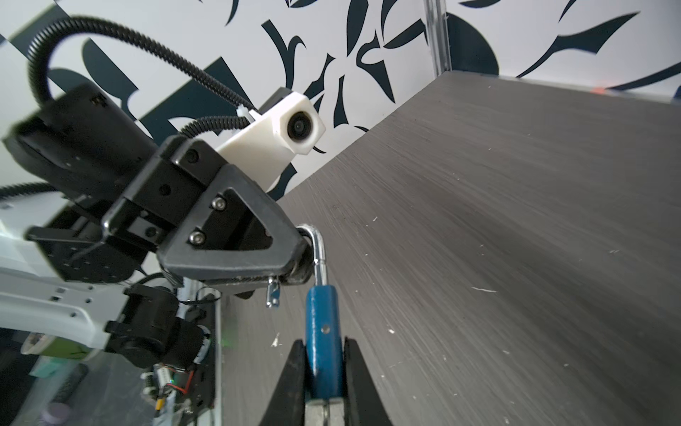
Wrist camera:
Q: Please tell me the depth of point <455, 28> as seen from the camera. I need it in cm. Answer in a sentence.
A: Seen from the camera, point <455, 28> lies at a depth of 56.6cm.
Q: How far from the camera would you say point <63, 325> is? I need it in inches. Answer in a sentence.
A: Seen from the camera, point <63, 325> lies at a depth of 11.5in.
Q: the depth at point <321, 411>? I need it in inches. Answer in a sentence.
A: The distance between the lens and point <321, 411> is 2.7in.
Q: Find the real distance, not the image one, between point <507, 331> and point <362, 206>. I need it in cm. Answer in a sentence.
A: Point <507, 331> and point <362, 206> are 27.1cm apart.
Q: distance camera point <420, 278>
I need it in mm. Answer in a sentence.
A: The camera is separated from point <420, 278> by 318mm.
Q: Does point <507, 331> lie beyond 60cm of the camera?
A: No.
